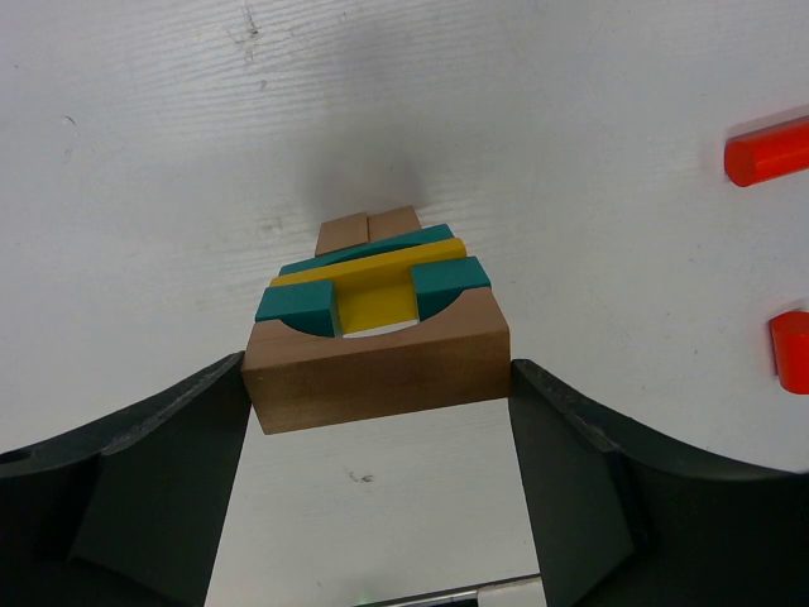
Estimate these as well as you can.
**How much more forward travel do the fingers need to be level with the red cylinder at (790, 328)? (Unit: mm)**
100 millimetres

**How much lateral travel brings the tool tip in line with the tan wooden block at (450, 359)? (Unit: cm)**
right 2.0 centimetres

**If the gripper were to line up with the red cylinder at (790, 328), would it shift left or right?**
right

